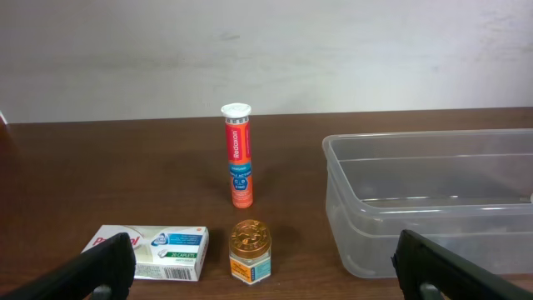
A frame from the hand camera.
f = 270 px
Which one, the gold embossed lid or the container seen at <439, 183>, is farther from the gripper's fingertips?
the container
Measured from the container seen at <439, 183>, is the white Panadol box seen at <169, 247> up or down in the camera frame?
down
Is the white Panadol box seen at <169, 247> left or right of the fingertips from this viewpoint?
left
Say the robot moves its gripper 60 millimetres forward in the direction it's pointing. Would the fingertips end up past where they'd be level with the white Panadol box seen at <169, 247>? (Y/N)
N
